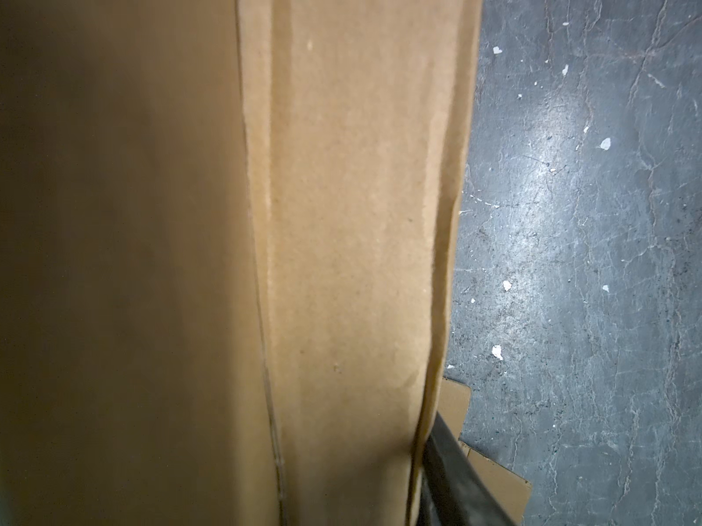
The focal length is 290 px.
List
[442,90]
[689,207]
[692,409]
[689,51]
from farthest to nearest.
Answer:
[692,409] > [689,207] > [689,51] > [442,90]

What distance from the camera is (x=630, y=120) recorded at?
0.650 ft

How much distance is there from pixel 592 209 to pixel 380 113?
8.94 inches

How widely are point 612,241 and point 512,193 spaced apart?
81 mm

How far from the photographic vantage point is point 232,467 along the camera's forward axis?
0.224 ft

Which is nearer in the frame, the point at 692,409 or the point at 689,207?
the point at 689,207

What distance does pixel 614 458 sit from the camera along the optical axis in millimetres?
253

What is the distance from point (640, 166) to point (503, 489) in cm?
24.7

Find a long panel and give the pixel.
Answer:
(350, 272)

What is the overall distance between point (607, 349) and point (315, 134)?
0.28 meters

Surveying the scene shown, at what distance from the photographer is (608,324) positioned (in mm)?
229

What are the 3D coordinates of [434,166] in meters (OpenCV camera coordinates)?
(0.018, -0.020, 0.063)

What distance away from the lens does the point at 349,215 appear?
64 millimetres

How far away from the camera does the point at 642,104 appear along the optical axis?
0.20 m

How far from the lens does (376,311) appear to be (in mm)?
70

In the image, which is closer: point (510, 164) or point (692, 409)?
point (510, 164)

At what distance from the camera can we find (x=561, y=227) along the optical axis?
0.709 ft

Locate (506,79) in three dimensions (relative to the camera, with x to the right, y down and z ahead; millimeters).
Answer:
(108, -119, 198)
